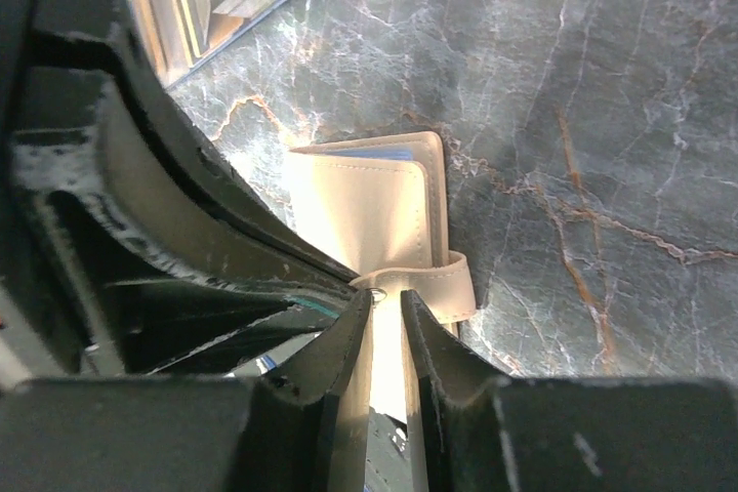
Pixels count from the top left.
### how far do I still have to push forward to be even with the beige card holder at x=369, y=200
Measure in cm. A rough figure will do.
Approx. 3 centimetres

